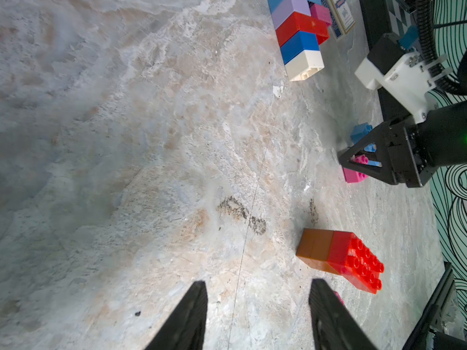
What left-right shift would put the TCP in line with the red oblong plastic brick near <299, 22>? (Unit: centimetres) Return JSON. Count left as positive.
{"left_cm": -4.7}
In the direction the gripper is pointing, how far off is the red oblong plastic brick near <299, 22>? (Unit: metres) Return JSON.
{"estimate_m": 0.216}
